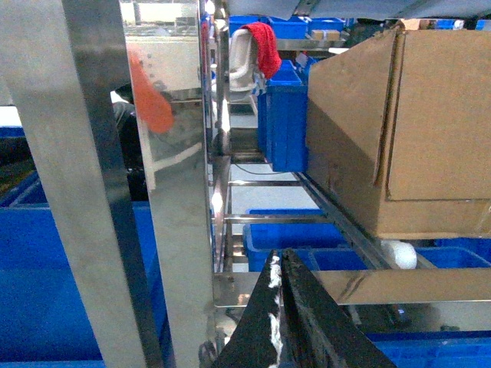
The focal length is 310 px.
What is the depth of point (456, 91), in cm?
27.2
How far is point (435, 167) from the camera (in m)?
0.29
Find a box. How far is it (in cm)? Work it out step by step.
Position in the image: (400, 123)
Edges: (398, 31), (398, 238)
Apparent size = 238 - 31 = 207 px
True size ≈ 19.5 cm
Distance = focal length × true size / apparent size = 310 × 19.5 / 207 = 29.2 cm
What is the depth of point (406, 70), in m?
0.27
